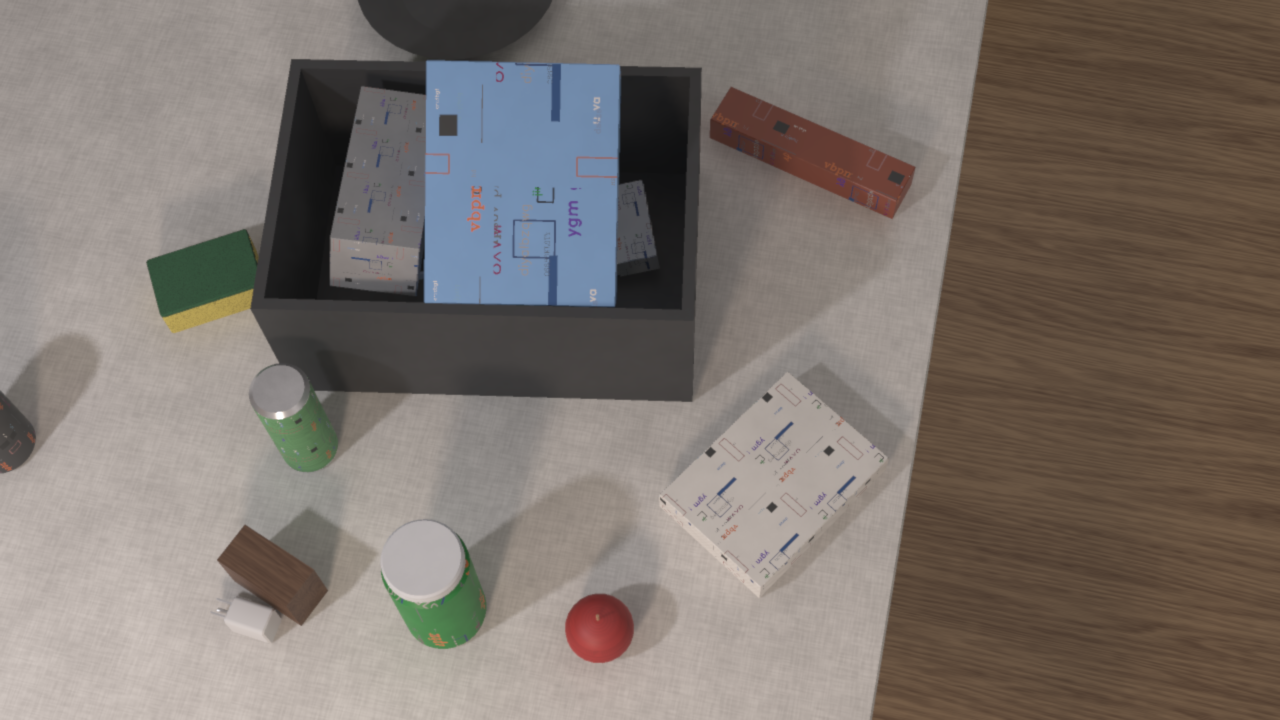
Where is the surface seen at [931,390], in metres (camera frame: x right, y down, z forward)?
(0.395, 0.041, 2.175)

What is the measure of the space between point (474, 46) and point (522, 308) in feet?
1.393

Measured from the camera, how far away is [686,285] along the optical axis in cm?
137.6

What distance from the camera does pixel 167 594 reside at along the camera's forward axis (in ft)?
4.745

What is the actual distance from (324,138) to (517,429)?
1.155 feet

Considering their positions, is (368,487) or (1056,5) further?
(1056,5)

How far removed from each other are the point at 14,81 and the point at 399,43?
40.9 centimetres

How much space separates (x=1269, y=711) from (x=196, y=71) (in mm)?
1473

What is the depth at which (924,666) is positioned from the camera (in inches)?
79.29

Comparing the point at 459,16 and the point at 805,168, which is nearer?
the point at 805,168

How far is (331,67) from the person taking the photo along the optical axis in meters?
1.482

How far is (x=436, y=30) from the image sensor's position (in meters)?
1.701

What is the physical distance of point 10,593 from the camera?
145.0 centimetres

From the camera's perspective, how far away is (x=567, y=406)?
1.516 m

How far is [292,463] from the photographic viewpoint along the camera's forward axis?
1474 millimetres

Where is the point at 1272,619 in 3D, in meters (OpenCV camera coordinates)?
(0.799, 0.328, 2.029)

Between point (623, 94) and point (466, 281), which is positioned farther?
point (623, 94)
